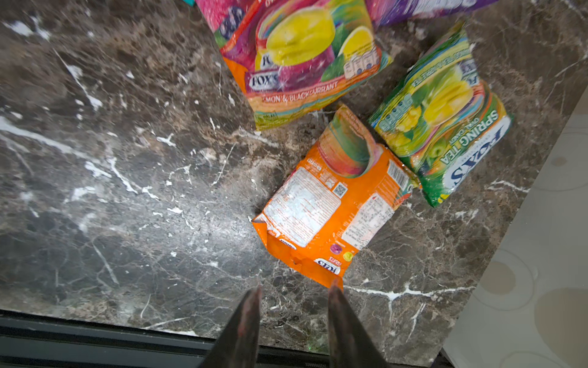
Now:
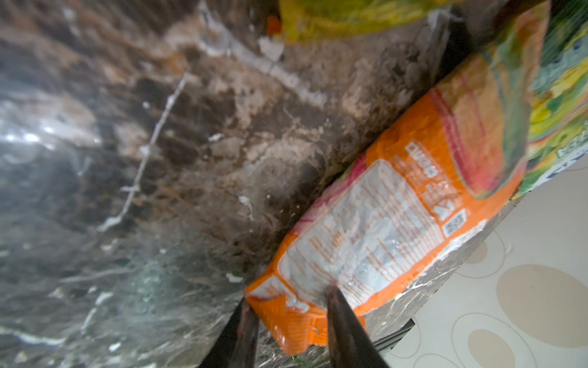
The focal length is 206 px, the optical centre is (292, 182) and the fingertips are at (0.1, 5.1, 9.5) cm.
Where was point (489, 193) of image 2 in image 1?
[355, 175]
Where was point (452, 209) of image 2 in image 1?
[333, 182]
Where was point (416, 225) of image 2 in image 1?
[320, 191]
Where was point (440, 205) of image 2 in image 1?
[327, 181]
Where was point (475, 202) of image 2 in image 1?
[346, 179]
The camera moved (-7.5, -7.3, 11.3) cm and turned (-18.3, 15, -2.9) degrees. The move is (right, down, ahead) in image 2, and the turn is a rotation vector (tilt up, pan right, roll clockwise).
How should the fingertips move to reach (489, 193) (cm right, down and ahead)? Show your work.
Match in image 1: (355, 175)
Lens distortion: small
Without the rotation = (355, 175) rotated by (18.3, -15, 2.9) degrees = (303, 110)
Parallax in x = 303 − 489 = -186 px
Pixels from centre = 303 − 292 = 11 px
Depth = (focal length × move right − pixels from centre × move ahead) / parallax = (206 × (-7.5) − 11 × 11.3) / (-186) = (-1545 − 124.3) / (-186) = -1669.3 / (-186) = 9.0 cm
Right of the camera = (x − centre x) × depth / focal length = (489 − 292) × 9.0 / 206 = 8.6 cm
Down from the camera = (y − centre y) × depth / focal length = (193 − 182) × 9.0 / 206 = 0.5 cm
From the fingertips = (right, down, depth) − fingertips = (8.6, 0.5, 9.0) − (0.1, 5.1, 9.5) = (8.5, -4.6, -0.5) cm
If I closed now, would that point be between the fingertips? no
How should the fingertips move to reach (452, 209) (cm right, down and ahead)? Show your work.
Match in image 1: (333, 182)
Lens distortion: small
Without the rotation = (333, 182) rotated by (18.3, -15, 2.9) degrees = (280, 115)
Parallax in x = 280 − 452 = -172 px
Pixels from centre = 280 − 292 = -12 px
Depth = (focal length × move right − pixels from centre × move ahead) / parallax = (206 × (-7.5) − (-12) × 11.3) / (-172) = (-1545 − (-135.6)) / (-172) = -1409.4 / (-172) = 8.2 cm
Right of the camera = (x − centre x) × depth / focal length = (452 − 292) × 8.2 / 206 = 6.4 cm
Down from the camera = (y − centre y) × depth / focal length = (209 − 182) × 8.2 / 206 = 1.1 cm
From the fingertips = (right, down, depth) − fingertips = (6.4, 1.1, 8.2) − (0.1, 5.1, 9.5) = (6.3, -4.0, -1.3) cm
If I closed now, would that point be between the fingertips? no
